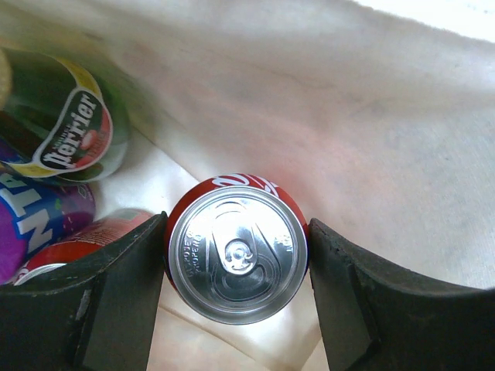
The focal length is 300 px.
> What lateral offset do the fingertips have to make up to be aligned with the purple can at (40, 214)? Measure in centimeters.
10.6 centimetres left.
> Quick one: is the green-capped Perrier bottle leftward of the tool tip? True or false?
True.
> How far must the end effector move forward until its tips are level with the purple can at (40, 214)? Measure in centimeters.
About 1.0 centimetres.
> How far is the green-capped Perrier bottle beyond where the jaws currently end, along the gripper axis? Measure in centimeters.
About 1.1 centimetres.
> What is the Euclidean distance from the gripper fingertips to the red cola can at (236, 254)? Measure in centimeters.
About 3.2 centimetres.
